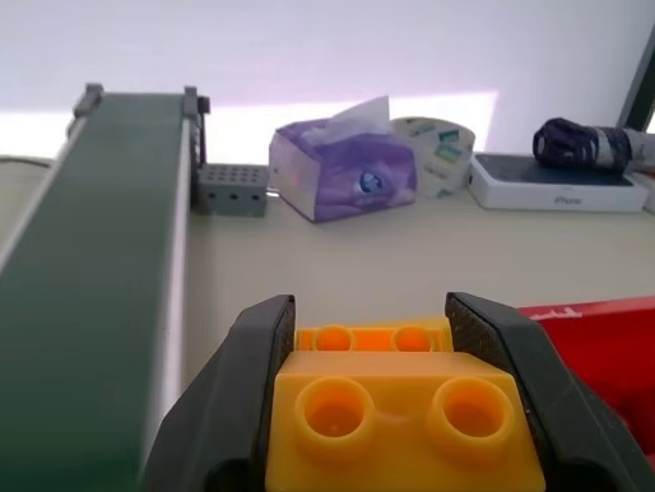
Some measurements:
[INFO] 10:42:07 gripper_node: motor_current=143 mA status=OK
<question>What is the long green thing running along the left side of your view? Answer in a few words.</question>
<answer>A conveyor belt.</answer>
<question>please estimate depth for the spot at (568,380)</question>
<answer>About 70 mm</answer>
<question>how far is it the spot at (89,407) to the yellow-orange block at pixel (402,450)</question>
<answer>About 152 mm</answer>
<question>quick check: the spot at (49,190) or the spot at (472,388) closer to cam?</question>
<answer>The spot at (472,388)</answer>
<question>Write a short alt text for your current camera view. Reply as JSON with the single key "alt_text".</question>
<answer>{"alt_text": "A robot gripper with black fingers at a toy brick, with a green conveyor belt, a tissue pack and an iPhone box on the table behind."}</answer>
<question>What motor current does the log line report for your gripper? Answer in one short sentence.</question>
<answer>The log reports a motor current of 143 mA.</answer>
<question>Estimate the extra distance from the camera to the spot at (377,221) compared with the yellow-orange block at pixel (402,450).</question>
<answer>About 419 mm</answer>
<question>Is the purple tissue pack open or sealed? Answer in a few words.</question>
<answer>Open, with a tissue sticking out.</answer>
